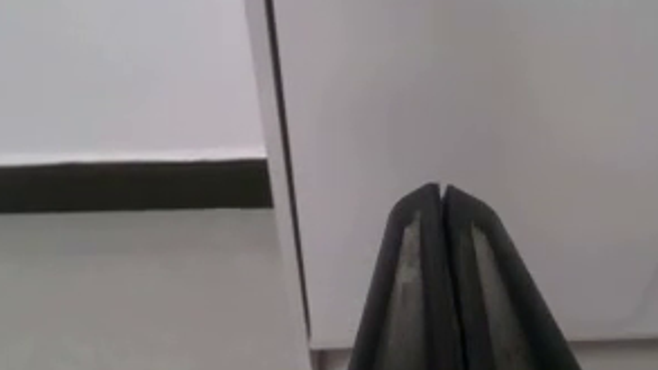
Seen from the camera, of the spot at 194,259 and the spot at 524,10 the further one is the spot at 194,259.
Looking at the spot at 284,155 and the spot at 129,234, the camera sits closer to the spot at 284,155.
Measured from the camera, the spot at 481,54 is 33.2 cm away.
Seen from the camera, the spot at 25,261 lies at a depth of 72.0 cm.
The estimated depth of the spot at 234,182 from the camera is 72.3 cm.
